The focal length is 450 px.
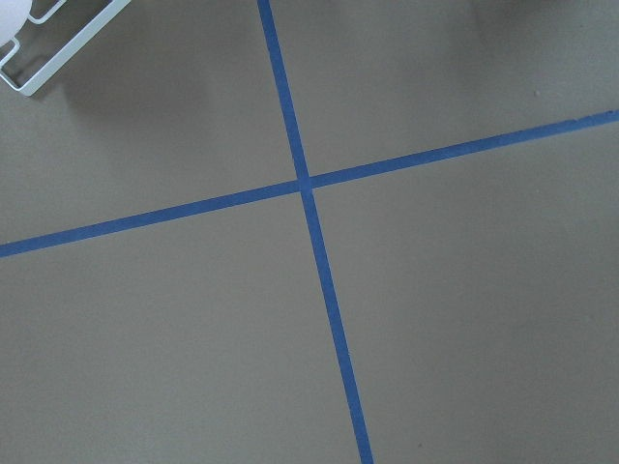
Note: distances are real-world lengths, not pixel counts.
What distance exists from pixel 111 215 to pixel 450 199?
28.0 centimetres

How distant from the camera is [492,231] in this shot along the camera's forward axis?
1.223ft

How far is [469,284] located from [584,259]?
9.9cm

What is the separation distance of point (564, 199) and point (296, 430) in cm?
29.2

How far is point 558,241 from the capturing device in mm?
373

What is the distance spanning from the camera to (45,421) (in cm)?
36.6

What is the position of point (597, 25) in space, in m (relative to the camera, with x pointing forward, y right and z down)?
(0.379, 0.244, -0.178)

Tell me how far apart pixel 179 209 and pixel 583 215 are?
1.101 ft

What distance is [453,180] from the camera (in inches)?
14.71

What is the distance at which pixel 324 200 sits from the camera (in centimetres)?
37.2

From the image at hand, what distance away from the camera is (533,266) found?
372mm

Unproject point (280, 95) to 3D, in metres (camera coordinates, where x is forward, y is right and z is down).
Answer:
(0.375, -0.024, -0.116)

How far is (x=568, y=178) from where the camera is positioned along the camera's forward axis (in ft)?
1.229

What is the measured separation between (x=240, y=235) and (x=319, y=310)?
3.55 inches

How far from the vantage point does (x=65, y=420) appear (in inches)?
14.40

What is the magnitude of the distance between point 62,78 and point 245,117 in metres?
0.156

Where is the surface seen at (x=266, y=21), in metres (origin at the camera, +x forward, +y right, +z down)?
(0.376, -0.036, -0.178)

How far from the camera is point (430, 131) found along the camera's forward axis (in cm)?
37.5
